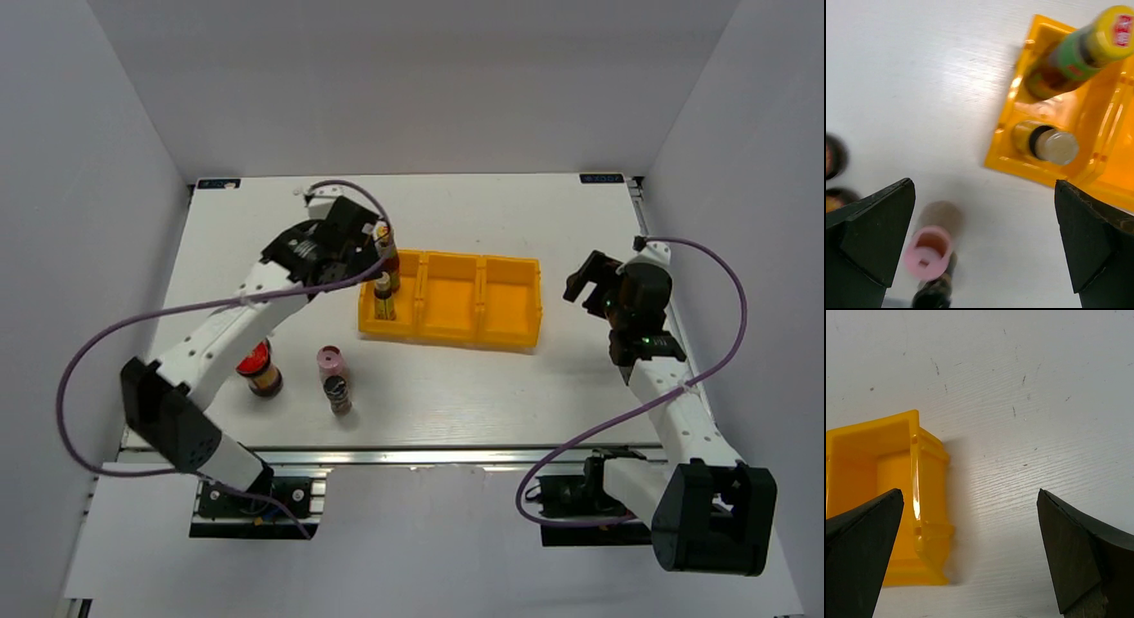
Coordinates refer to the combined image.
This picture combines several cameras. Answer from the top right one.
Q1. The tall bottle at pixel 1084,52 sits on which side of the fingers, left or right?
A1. right

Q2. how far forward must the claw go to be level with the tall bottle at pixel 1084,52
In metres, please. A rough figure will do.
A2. approx. 0.09 m

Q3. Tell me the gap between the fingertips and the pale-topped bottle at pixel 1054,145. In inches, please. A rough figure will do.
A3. approx. 3 in

